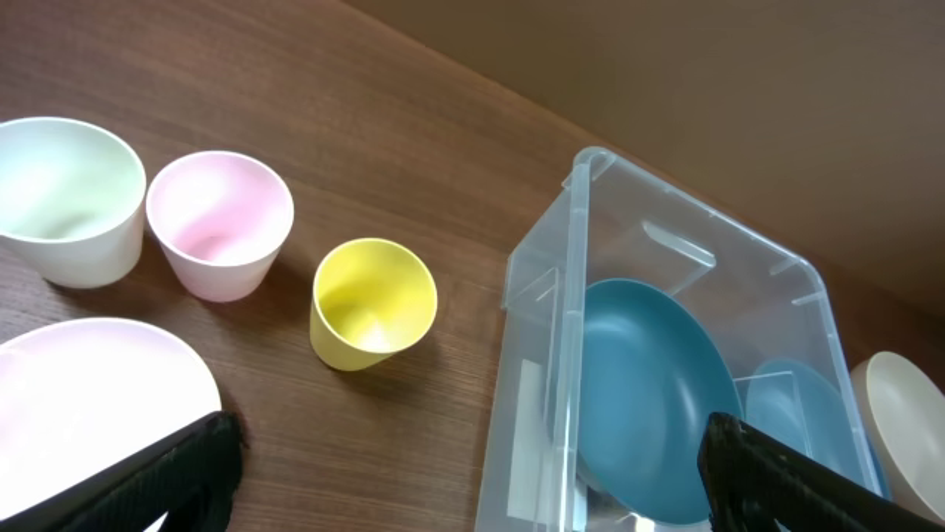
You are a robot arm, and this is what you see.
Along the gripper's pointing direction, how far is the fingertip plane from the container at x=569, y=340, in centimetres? It's 16.2 centimetres.
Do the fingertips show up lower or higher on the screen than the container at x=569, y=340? The fingertips are lower in the picture.
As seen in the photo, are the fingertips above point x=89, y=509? Yes.
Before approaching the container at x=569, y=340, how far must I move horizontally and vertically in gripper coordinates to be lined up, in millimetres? It's 56 millimetres right and 89 millimetres down in the gripper's frame.
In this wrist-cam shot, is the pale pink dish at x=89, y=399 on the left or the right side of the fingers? Left, I think.
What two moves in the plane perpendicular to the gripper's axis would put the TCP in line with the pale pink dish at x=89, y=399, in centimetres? Go 22.0 centimetres left and 11.5 centimetres down.
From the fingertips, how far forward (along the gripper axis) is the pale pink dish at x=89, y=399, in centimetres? 13.9 centimetres from the fingertips.
